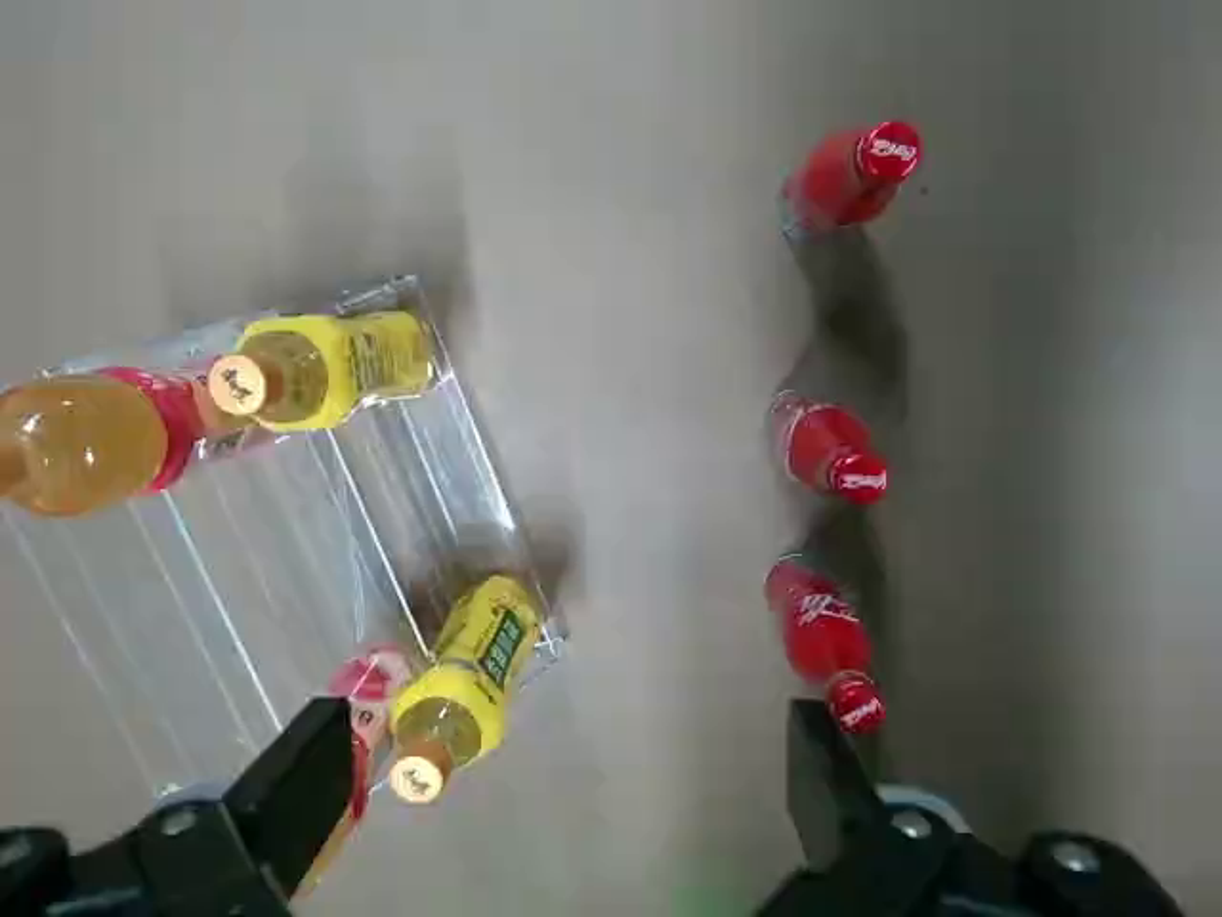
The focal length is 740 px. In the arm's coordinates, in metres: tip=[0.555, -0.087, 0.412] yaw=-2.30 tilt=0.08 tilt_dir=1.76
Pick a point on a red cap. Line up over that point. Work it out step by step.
Red cap: pixel (888, 148)
Spot straight below the gripper: (639, 432)
Offset right in the picture ≈ 0.122 m
Offset up in the picture ≈ 0.161 m
Picture right, in the arm's axes = (cos(yaw), sin(yaw)) = (cos(-2.30), sin(-2.30)) = (-0.666, -0.746)
Picture up, in the arm's axes = (-sin(yaw), cos(yaw)) = (0.746, -0.666)
Move = offset right × picture right + offset up × picture up = 0.122 × (-0.666, -0.746) + 0.161 × (0.746, -0.666) = (0.039, -0.198) m
New position = tip + move = (0.555, -0.087) + (0.039, -0.198) = (0.594, -0.285) m
Distance to move = √(0.039² + (-0.198)²) = 0.202 m
Already lined up (within 0.02 m)? 0.202 ≥ 0.02, so no
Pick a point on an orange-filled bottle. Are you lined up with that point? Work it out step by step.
Orange-filled bottle: pixel (90, 440)
Spot straight below the gripper: (639, 432)
Offset right in the picture ≈ -0.235 m
Offset up in the picture ≈ 0.032 m
Picture right, in the arm's axes = (cos(yaw), sin(yaw)) = (cos(-2.30), sin(-2.30)) = (-0.666, -0.746)
Picture up, in the arm's axes = (-sin(yaw), cos(yaw)) = (0.746, -0.666)
Move = offset right × picture right + offset up × picture up = -0.235 × (-0.666, -0.746) + 0.032 × (0.746, -0.666) = (0.180, 0.154) m
New position = tip + move = (0.555, -0.087) + (0.180, 0.154) = (0.735, 0.067) m
Distance to move = √(0.180² + 0.154²) = 0.237 m
Lined up (within 0.02 m)? 0.237 ≥ 0.02, so no
